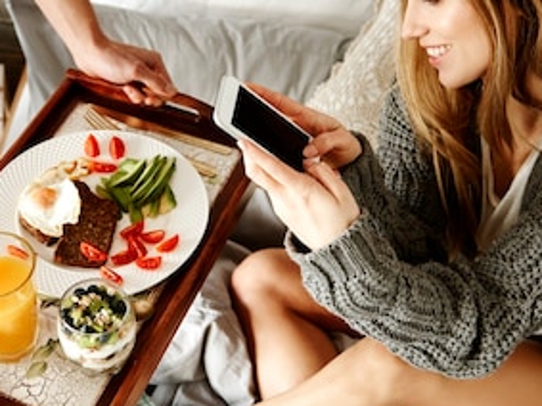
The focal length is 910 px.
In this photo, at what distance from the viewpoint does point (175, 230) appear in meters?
1.29

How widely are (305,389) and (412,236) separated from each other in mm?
302

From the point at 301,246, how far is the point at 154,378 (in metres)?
0.39

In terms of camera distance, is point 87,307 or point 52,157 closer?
point 87,307

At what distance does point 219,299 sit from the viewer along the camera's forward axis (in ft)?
5.11

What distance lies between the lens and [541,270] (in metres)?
1.23

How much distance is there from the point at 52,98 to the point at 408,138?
0.58m

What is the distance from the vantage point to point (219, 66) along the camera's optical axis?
176 cm

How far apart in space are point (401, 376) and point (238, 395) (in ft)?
1.01

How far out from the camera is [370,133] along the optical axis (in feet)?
5.27

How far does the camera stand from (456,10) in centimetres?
124

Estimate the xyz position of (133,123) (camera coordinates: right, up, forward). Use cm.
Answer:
(-22, 13, 146)

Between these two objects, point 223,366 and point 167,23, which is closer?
point 223,366

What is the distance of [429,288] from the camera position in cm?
121

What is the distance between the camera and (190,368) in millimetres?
1483

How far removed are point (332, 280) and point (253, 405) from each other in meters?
0.34

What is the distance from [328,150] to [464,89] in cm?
25

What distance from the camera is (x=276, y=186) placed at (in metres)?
1.20

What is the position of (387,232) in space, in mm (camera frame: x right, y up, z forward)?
(176, -44, 1407)

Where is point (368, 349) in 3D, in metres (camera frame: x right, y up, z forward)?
(0.14, -0.20, 1.30)

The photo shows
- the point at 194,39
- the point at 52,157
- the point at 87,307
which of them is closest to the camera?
the point at 87,307

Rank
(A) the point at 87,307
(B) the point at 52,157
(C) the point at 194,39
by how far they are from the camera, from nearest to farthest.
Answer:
1. (A) the point at 87,307
2. (B) the point at 52,157
3. (C) the point at 194,39

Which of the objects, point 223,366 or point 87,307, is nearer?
point 87,307
